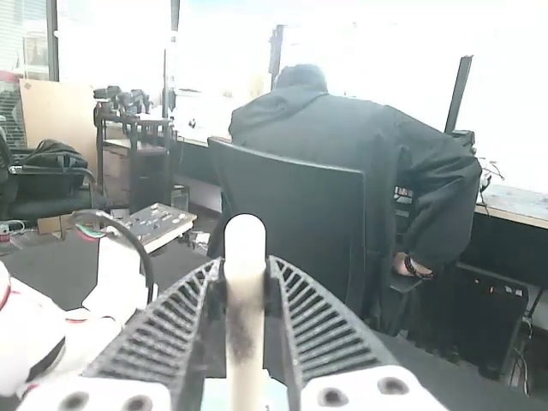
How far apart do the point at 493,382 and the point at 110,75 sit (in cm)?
282.2

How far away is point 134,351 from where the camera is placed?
0.085 metres

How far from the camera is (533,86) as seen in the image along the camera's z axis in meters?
1.468

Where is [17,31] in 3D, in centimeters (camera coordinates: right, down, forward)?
(-167.9, -114.0, 258.3)

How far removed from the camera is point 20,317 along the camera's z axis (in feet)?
0.508

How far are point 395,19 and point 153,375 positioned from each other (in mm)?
2009

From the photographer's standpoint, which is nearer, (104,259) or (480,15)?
(104,259)

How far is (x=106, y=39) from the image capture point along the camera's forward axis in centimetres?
260.4

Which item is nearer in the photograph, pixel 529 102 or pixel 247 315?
pixel 247 315

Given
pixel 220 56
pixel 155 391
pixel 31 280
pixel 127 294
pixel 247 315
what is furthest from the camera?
pixel 220 56

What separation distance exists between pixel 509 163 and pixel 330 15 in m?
1.104

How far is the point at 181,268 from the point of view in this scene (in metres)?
0.641

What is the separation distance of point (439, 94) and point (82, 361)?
1820 millimetres

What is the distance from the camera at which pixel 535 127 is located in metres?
1.483

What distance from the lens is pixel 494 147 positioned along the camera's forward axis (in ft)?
5.213

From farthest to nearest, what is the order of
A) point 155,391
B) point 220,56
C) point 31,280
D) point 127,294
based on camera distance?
1. point 220,56
2. point 31,280
3. point 127,294
4. point 155,391

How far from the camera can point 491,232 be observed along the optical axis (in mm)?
1338

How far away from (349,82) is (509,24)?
69.5 centimetres

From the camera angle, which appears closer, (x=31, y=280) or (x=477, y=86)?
(x=31, y=280)

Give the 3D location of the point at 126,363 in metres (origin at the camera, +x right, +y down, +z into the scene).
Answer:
(-0.030, 0.034, 0.082)

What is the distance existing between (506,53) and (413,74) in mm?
364

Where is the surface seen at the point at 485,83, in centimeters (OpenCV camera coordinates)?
(87.6, -48.1, 158.1)

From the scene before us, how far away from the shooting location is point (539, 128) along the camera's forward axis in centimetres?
147.6
